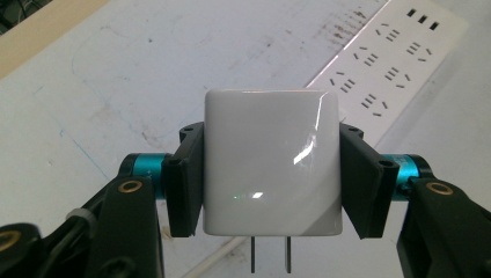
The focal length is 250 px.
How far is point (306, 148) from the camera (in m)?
0.089
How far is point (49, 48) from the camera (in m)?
0.316
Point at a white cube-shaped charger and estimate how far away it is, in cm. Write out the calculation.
Pixel: (273, 175)
Edge pixels: (205, 162), (338, 162)
Apparent span = 338 - 205 = 133 px
Actual span ≈ 4.8 cm
Depth = focal length * actual span / apparent span = 250 * 4.8 / 133 = 9.0 cm
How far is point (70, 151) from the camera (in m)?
0.272
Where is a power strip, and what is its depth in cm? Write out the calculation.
Pixel: (378, 73)
Edge pixels: (358, 33), (421, 86)
Apparent span = sqrt((421 - 358)^2 + (86 - 33)^2) = 82 px
Actual span ≈ 8.5 cm
Depth = focal length * actual span / apparent span = 250 * 8.5 / 82 = 25.9 cm
